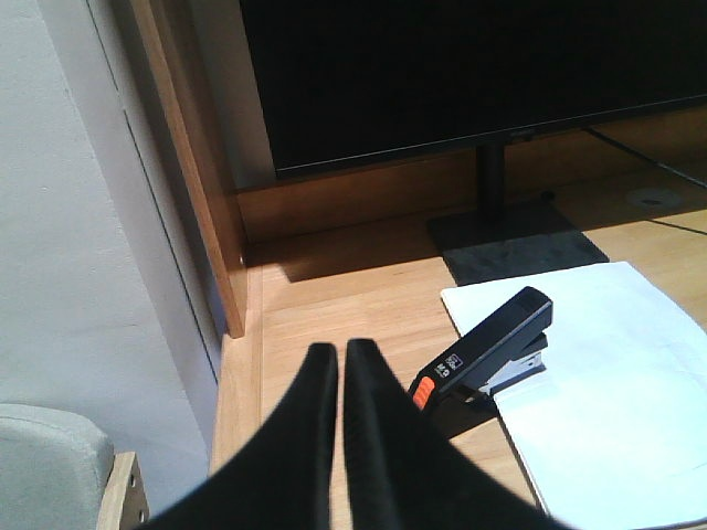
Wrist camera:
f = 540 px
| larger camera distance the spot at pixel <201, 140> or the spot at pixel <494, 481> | the spot at pixel <201, 140> |
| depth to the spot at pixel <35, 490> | 55.5 cm |
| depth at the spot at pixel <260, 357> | 57.2 cm |
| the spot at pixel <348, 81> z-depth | 54.0 cm |
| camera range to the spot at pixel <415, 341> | 55.9 cm |
